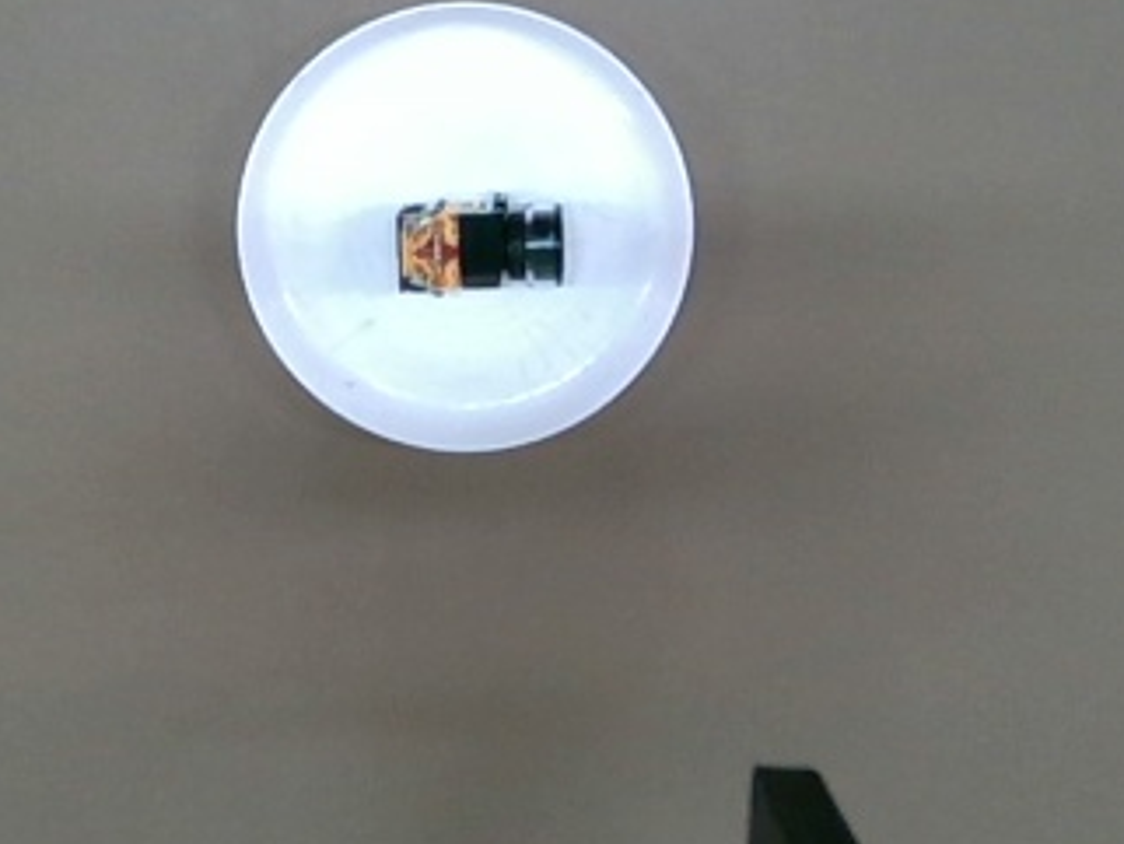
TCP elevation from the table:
415 millimetres.
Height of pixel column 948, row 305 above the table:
0 millimetres.
